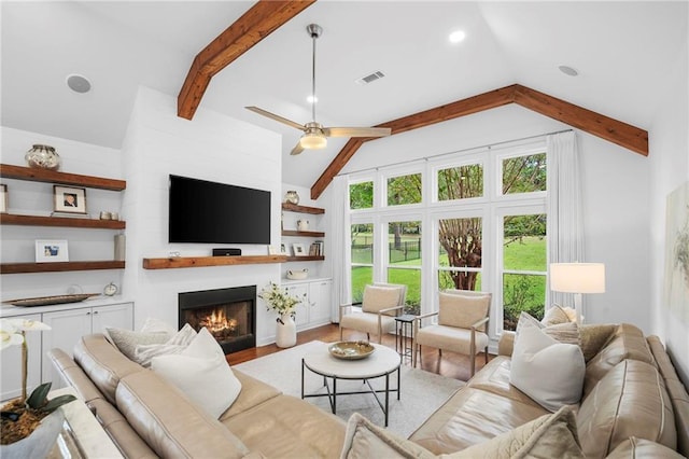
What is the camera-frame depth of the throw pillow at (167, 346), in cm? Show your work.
Opposite edges: (136, 359), (197, 332)
Physical size across the line of sight ≈ 38.3 cm
Apparent size = sqrt((197 - 136)^2 + (359 - 332)^2) = 67 px
Focal length ≈ 340 px
Distance from the camera = focal length * physical size / apparent size = 340 * 38.3 / 67 = 194.4 cm
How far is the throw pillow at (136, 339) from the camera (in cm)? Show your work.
Opposite edges: (105, 332), (170, 337)
Physical size across the line of sight ≈ 38.4 cm
Apparent size = sqrt((170 - 105)^2 + (337 - 332)^2) = 65 px
Distance from the camera = focal length * physical size / apparent size = 340 * 38.4 / 65 = 200.9 cm
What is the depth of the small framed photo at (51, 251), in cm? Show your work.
Opposite edges: (35, 251), (68, 251)
Physical size across the line of sight ≈ 34.7 cm
Apparent size = 68 - 35 = 33 px
Distance from the camera = focal length * physical size / apparent size = 340 * 34.7 / 33 = 357.5 cm
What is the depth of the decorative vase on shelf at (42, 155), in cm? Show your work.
Opposite edges: (24, 157), (60, 157)
Physical size across the line of sight ≈ 35.9 cm
Apparent size = 60 - 24 = 36 px
Distance from the camera = focal length * physical size / apparent size = 340 * 35.9 / 36 = 339.1 cm
